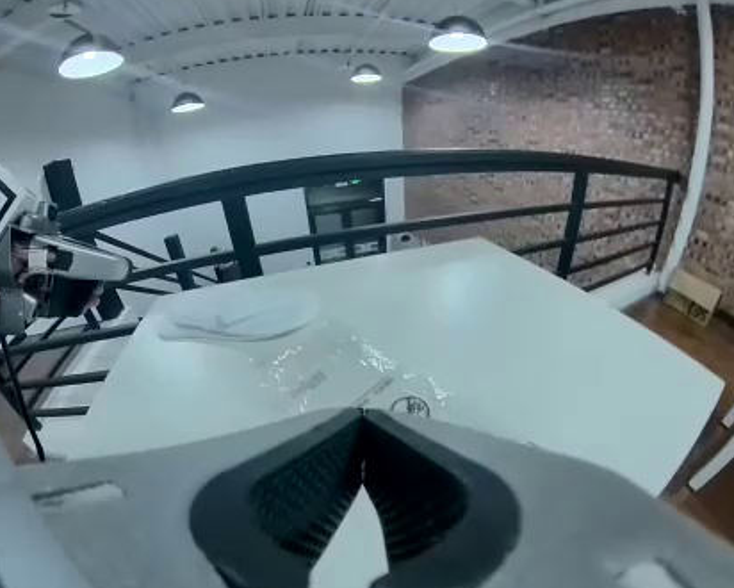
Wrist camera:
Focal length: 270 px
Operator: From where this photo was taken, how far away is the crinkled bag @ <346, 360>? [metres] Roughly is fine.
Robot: Estimated at 0.33 m.
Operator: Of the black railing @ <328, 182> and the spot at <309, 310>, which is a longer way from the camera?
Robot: The black railing @ <328, 182> is more distant.
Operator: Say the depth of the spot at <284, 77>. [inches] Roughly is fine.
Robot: Around 152 in.
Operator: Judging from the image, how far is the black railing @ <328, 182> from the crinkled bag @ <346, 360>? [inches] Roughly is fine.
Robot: Estimated: 21 in.
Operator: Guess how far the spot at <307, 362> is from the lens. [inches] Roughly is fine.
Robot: Looks like 13 in.
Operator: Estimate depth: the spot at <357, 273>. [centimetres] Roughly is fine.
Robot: Depth: 54 cm.
